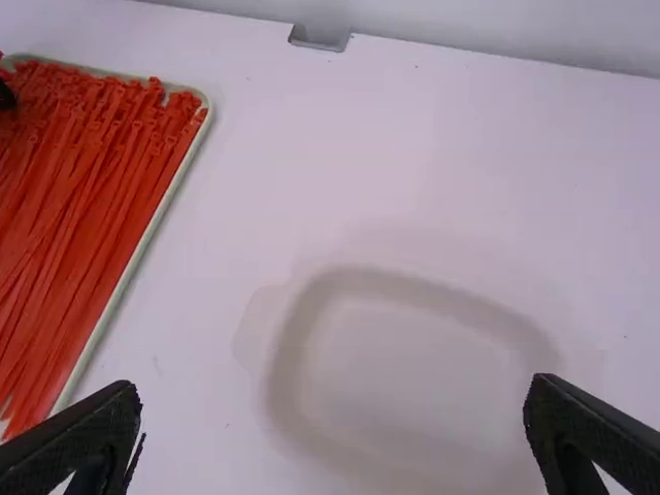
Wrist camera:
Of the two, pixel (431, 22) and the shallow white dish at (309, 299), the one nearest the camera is the shallow white dish at (309, 299).
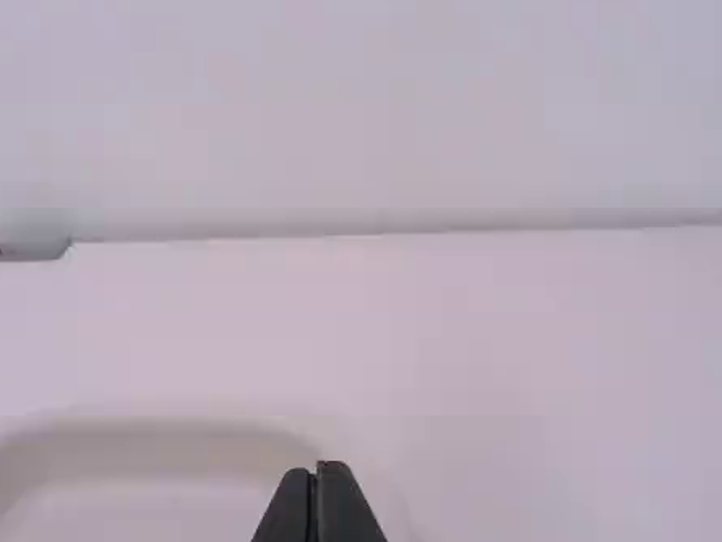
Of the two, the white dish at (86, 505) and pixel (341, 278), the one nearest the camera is the white dish at (86, 505).
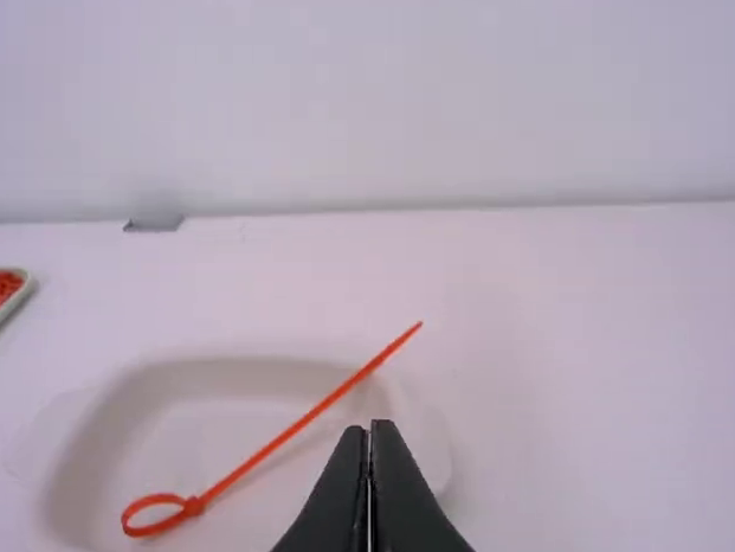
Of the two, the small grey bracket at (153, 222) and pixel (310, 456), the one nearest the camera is pixel (310, 456).
